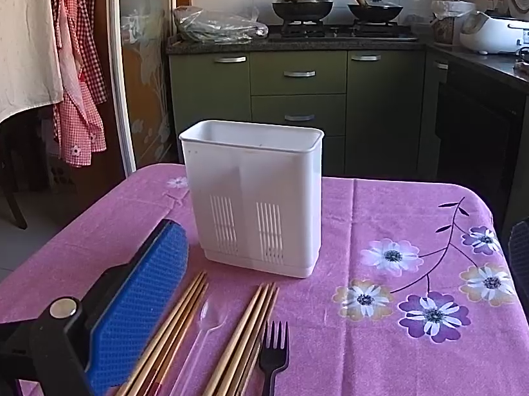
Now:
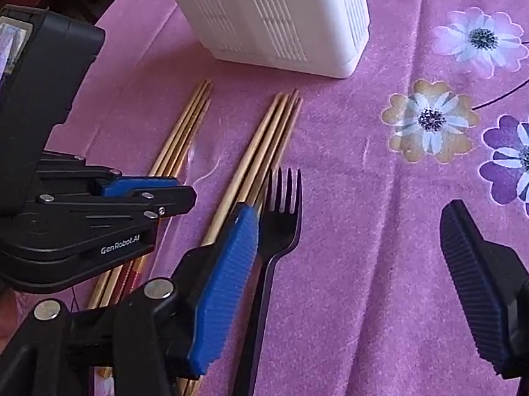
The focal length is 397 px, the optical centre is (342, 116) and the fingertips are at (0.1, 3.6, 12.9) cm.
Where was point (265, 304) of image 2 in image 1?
out of view
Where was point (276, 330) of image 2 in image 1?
out of view
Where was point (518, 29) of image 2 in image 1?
[415, 249]
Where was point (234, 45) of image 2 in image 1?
[229, 249]
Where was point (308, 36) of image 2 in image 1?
[289, 247]
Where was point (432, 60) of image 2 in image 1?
[361, 268]
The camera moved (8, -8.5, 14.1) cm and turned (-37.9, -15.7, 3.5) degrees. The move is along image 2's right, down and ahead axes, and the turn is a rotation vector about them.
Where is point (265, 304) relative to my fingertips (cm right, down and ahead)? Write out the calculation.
In image 1: out of view, so can't triangulate
Depth by eye ~ 20.2 cm
Right of the camera ~ -4.3 cm
Down from the camera ~ 10.6 cm
From the fingertips = (right, down, depth) - fingertips = (-4.3, 10.6, 20.2) - (0.1, 3.6, 12.9) = (-4.4, 7.0, 7.3) cm
Between the fingers? no
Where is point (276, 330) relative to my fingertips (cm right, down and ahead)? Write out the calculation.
In image 1: out of view, so can't triangulate
Depth by eye ~ 19.6 cm
Right of the camera ~ -3.7 cm
Down from the camera ~ 12.0 cm
From the fingertips = (right, down, depth) - fingertips = (-3.7, 12.0, 19.6) - (0.1, 3.6, 12.9) = (-3.8, 8.4, 6.7) cm
Between the fingers? no
